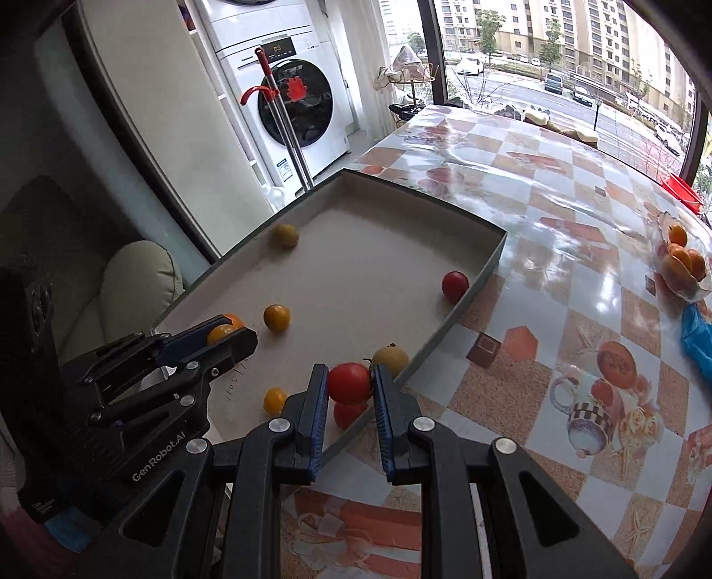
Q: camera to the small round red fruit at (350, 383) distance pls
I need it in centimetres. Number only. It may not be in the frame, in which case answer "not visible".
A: 10.9
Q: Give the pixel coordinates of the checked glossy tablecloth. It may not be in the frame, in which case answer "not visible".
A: (556, 223)
